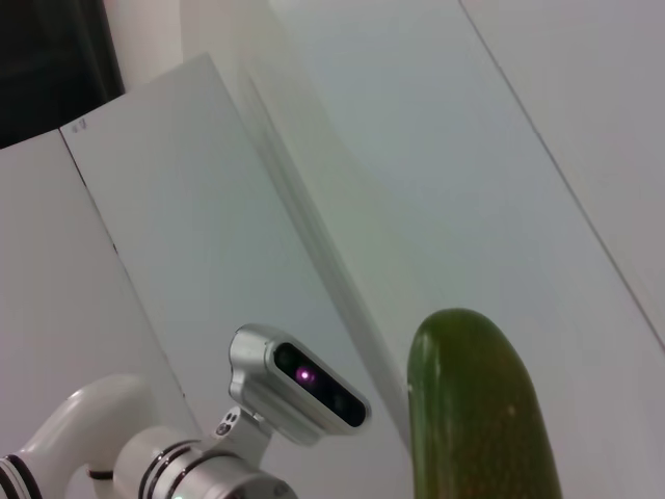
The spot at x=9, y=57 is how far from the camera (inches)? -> 139.7 in
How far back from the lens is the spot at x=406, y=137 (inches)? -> 28.9 in
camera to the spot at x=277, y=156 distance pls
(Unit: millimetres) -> 1289 mm
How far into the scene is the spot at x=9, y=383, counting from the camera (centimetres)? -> 128.9 cm
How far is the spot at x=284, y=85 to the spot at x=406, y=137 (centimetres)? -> 40.1 cm
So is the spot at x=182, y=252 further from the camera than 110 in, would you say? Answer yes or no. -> No
